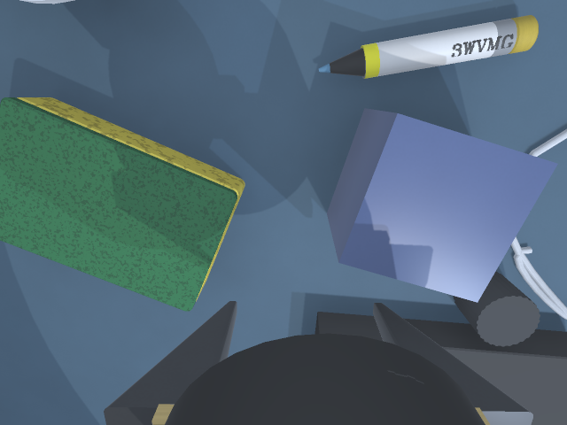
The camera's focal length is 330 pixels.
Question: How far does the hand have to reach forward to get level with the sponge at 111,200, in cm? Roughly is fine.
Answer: 2 cm.

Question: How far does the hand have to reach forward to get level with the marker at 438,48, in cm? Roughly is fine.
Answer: 3 cm.

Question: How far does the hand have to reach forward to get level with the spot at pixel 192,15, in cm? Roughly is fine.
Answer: 5 cm.

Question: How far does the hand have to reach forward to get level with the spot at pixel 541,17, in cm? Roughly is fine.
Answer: 4 cm.

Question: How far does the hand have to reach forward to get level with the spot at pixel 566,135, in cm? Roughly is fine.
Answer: 4 cm.

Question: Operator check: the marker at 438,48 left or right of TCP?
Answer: Right.

